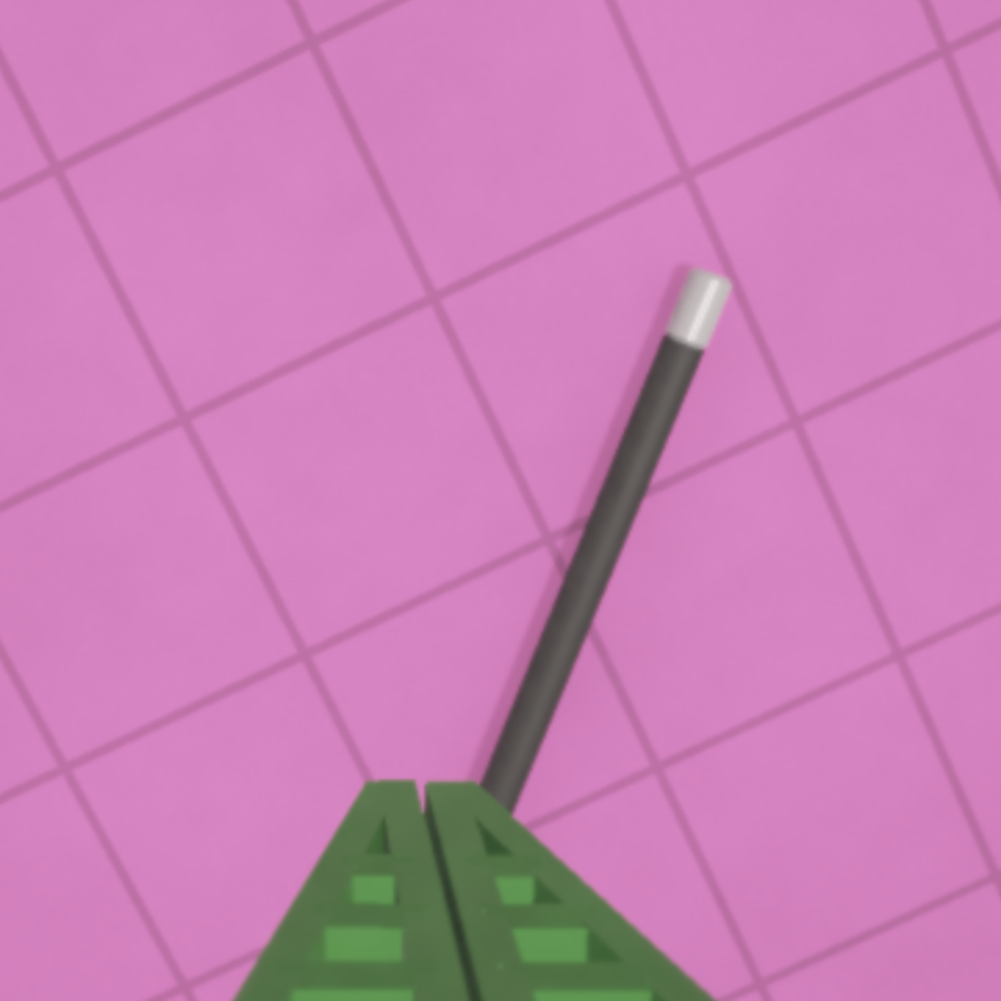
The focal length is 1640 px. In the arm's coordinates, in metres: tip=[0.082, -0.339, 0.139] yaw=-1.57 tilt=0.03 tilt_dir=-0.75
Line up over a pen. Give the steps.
Pen: pixel (605, 533)
Where the gripper would land: (322, 402)
Error right in the picture ≈ 0.055 m
Error up in the picture ≈ -0.023 m
Picture right, in the arm's axes = (cos(yaw), sin(yaw)) = (cos(-1.57), sin(-1.57)) = (0.001, -1.000)
Picture up, in the arm's axes = (-sin(yaw), cos(yaw)) = (1.000, 0.001)
Move = error right · picture right + error up · picture up = 0.055 · (0.001, -1.000) + (-0.023) · (1.000, 0.001) = (-0.023, -0.055) m
New position = tip + move = (0.082, -0.339) + (-0.023, -0.055) = (0.059, -0.394) m
Length of the move = √((-0.023)² + (-0.055)²) = 0.060 m
Lined up before moving (within 0.02 m)? 0.060 ≥ 0.02, so no
